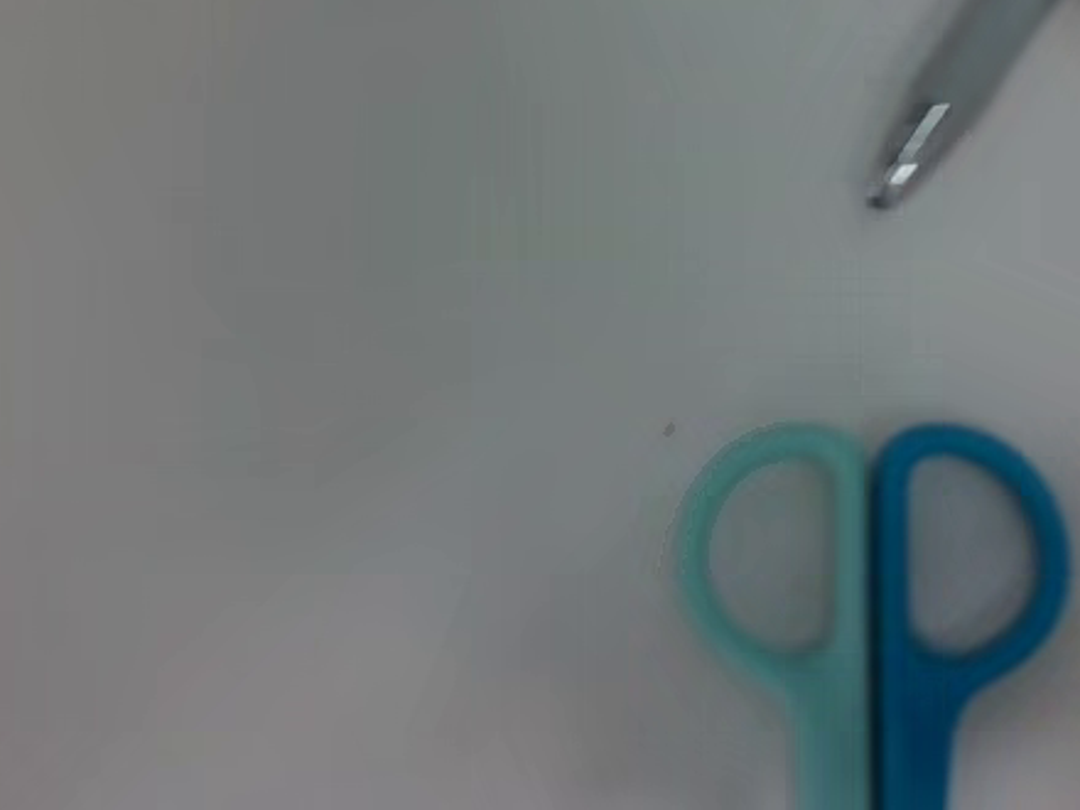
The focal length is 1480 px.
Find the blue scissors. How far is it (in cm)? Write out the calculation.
Location: (877, 700)
Edges: (693, 617), (1056, 617)
Apparent size = 1056 - 693 = 363 px
Physical size ≈ 4.9 cm
Depth = focal length × physical size / apparent size = 1480 × 4.9 / 363 = 20.0 cm
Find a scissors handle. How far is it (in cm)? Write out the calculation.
Location: (821, 681)
Edges: (693, 618), (867, 616)
Apparent size = √((867 - 693)² + (618 - 616)²) = 174 px
Physical size ≈ 2.4 cm
Depth = focal length × physical size / apparent size = 1480 × 2.4 / 174 = 20.4 cm
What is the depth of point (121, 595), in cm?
21.1
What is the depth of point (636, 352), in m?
0.21
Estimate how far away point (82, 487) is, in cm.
21.4
